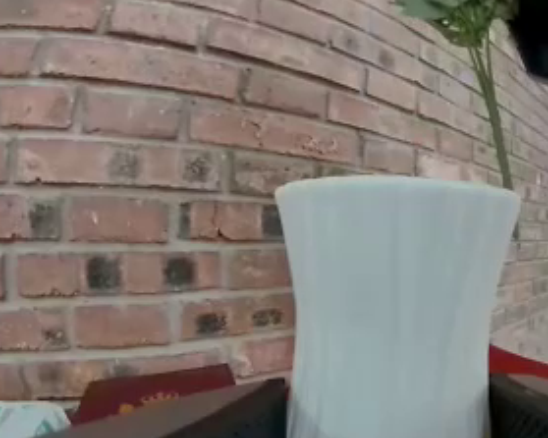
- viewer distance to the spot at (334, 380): 6.6 centimetres
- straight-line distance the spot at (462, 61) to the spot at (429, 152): 25.9 centimetres
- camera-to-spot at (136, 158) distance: 34.3 centimetres
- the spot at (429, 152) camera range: 48.6 centimetres
